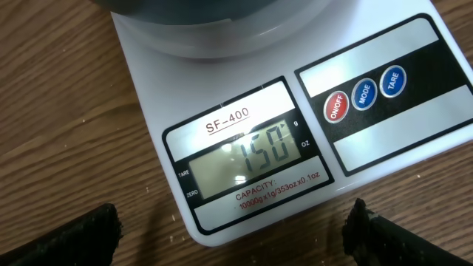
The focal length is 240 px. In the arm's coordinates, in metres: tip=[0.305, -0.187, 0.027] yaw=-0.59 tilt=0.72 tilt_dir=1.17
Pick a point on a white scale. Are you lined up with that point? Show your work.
White scale: pixel (286, 121)
Where the gripper would land if lowered vertically: (241, 214)
Error right in the picture ≈ 0.022 m
Error up in the picture ≈ 0.043 m
Picture right, in the arm's axes = (cos(yaw), sin(yaw)) = (cos(-0.59), sin(-0.59)) = (0.831, -0.556)
Picture up, in the arm's axes = (-sin(yaw), cos(yaw)) = (0.556, 0.831)
Move = error right × picture right + error up × picture up = 0.022 × (0.831, -0.556) + 0.043 × (0.556, 0.831) = (0.042, 0.024) m
New position = tip + move = (0.305, -0.187) + (0.042, 0.024) = (0.347, -0.163) m
Length of the move = √(0.042² + 0.024²) = 0.048 m
Lined up (within 0.02 m)? 0.048 ≥ 0.02, so no
